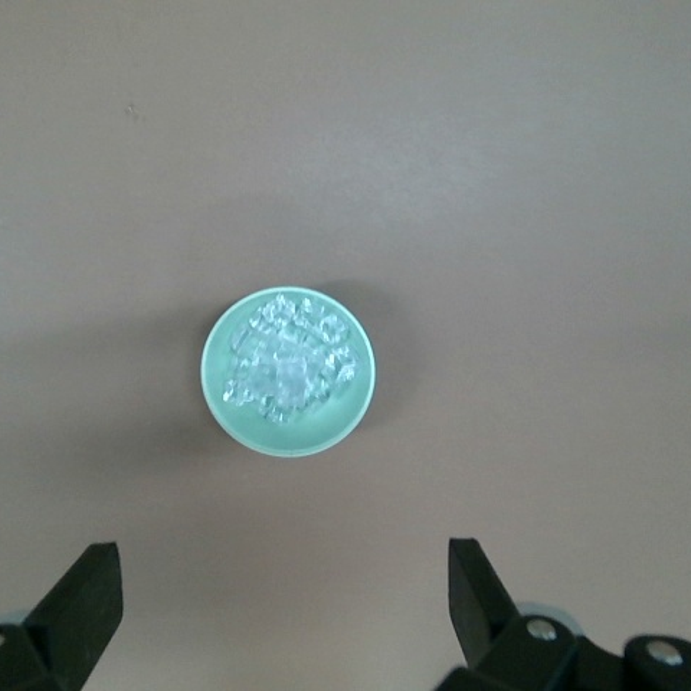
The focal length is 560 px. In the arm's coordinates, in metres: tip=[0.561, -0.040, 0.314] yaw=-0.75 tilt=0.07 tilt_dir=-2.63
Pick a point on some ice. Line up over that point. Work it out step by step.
Ice: pixel (287, 360)
Where the gripper would land: (311, 356)
Gap right in the image ≈ -0.020 m
Gap up in the image ≈ -0.002 m
Image right, in the arm's axes = (cos(yaw), sin(yaw)) = (cos(-0.75), sin(-0.75)) = (0.732, -0.682)
Image up, in the arm's axes = (-sin(yaw), cos(yaw)) = (0.682, 0.732)
Move = gap right × image right + gap up × image up = -0.020 × (0.732, -0.682) + (-0.002) × (0.682, 0.732) = (-0.016, 0.012) m
Goal = tip + move = (0.561, -0.040) + (-0.016, 0.012) = (0.545, -0.028) m
Distance to move = √((-0.016)² + 0.012²) = 0.02000 m
Lined up to begin with (within 0.02 m)? 0.02000 ≥ 0.02, so no
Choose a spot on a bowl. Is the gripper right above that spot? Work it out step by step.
Bowl: pixel (354, 419)
Where the gripper would land: (311, 356)
Gap right in the image ≈ 0.034 m
Gap up in the image ≈ -0.045 m
Image right, in the arm's axes = (cos(yaw), sin(yaw)) = (cos(-0.75), sin(-0.75)) = (0.732, -0.682)
Image up, in the arm's axes = (-sin(yaw), cos(yaw)) = (0.682, 0.732)
Move = gap right × image right + gap up × image up = 0.034 × (0.732, -0.682) + (-0.045) × (0.682, 0.732) = (-0.006, -0.056) m
Goal = tip + move = (0.561, -0.040) + (-0.006, -0.056) = (0.555, -0.096) m
Distance to move = √((-0.006)² + (-0.056)²) = 0.056 m
Lined up (within 0.02 m)? 0.056 ≥ 0.02, so no
